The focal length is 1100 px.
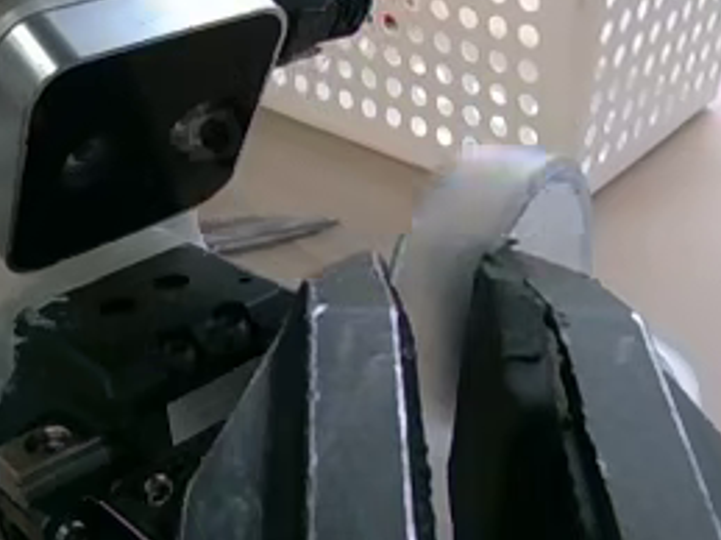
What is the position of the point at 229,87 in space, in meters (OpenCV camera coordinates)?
(-0.019, -0.026, 0.157)

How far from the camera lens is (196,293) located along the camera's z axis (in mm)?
175

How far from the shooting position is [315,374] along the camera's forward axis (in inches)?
2.96

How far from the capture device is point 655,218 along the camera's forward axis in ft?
1.419

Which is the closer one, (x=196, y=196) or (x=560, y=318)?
(x=560, y=318)

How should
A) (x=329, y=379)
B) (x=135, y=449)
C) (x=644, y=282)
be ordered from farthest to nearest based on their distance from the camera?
(x=644, y=282) → (x=135, y=449) → (x=329, y=379)

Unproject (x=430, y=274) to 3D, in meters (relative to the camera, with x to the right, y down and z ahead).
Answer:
(0.006, 0.000, 0.103)

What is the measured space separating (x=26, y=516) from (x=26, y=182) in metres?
0.047

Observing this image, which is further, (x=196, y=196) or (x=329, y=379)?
(x=196, y=196)

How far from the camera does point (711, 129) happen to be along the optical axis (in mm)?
485

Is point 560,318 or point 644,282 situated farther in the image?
point 644,282

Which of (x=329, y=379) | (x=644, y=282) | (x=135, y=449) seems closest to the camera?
(x=329, y=379)

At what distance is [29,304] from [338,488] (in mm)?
115

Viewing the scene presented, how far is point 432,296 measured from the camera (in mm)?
102

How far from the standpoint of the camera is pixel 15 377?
16.9 centimetres

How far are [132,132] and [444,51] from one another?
30.2 centimetres

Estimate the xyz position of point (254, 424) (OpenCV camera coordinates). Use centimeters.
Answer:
(-0.7, 1.0, 7.3)

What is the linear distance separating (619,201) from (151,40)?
0.330 meters

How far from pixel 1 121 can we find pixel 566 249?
0.242 ft

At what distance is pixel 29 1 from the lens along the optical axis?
0.137 meters

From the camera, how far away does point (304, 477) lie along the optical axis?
67 millimetres

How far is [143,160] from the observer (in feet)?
0.511

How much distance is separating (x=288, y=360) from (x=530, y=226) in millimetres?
35
